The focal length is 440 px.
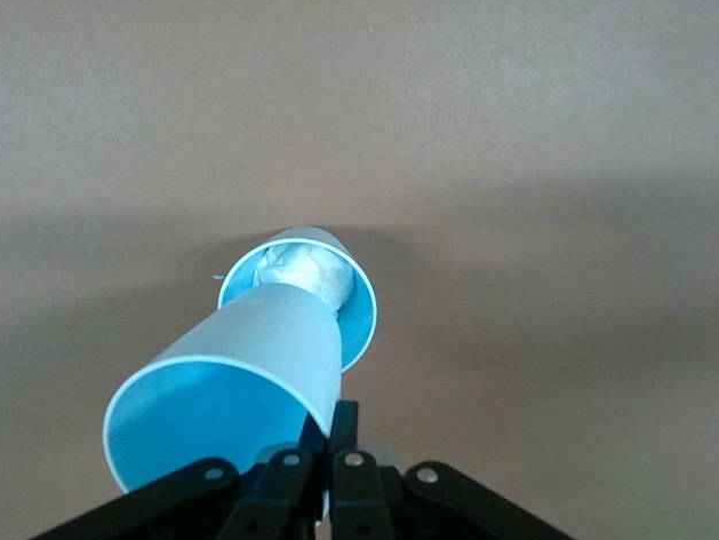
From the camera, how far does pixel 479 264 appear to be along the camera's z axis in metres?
0.302

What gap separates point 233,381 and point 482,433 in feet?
0.707

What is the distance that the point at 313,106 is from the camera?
26.7cm

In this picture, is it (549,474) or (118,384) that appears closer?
(118,384)

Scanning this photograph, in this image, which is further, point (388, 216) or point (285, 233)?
point (388, 216)

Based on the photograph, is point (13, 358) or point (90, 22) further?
point (13, 358)

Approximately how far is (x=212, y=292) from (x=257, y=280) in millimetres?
65

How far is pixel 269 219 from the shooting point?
0.282 meters

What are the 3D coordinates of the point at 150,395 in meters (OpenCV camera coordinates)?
(-0.076, 0.046, 0.160)

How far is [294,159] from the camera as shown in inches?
10.80

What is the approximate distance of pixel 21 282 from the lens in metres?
0.280

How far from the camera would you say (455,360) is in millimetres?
319

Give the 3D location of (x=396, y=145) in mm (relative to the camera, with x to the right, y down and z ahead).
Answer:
(23, -77, 277)

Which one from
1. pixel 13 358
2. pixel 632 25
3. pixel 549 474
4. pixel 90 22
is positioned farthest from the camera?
pixel 549 474

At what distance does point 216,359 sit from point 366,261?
17.5 cm

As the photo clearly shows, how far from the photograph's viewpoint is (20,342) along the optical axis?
0.290 metres

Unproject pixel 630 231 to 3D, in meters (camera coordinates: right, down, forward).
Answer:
(0.188, -0.027, 0.305)

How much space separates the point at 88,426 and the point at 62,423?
0.057 feet

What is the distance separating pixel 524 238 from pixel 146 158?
0.246 m

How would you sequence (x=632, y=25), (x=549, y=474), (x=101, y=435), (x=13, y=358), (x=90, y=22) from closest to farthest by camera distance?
(x=90, y=22)
(x=632, y=25)
(x=13, y=358)
(x=101, y=435)
(x=549, y=474)

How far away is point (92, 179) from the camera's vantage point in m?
0.267

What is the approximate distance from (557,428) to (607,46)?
0.892ft

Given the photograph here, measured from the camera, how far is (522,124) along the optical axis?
0.918ft
